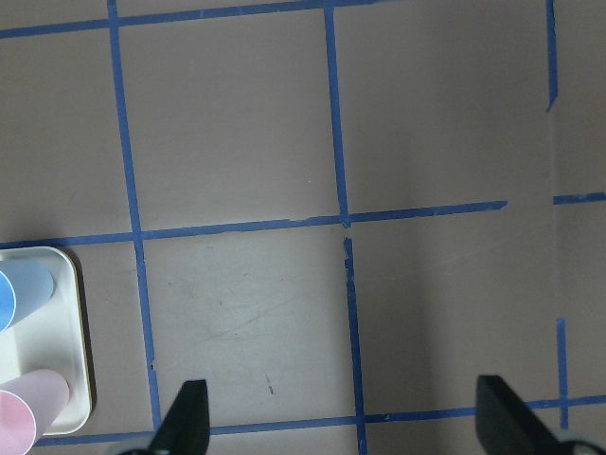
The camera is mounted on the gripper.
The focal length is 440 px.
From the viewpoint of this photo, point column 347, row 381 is 525 millimetres away.
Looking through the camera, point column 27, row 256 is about 508 millimetres away.
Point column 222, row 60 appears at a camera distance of 490 millimetres.
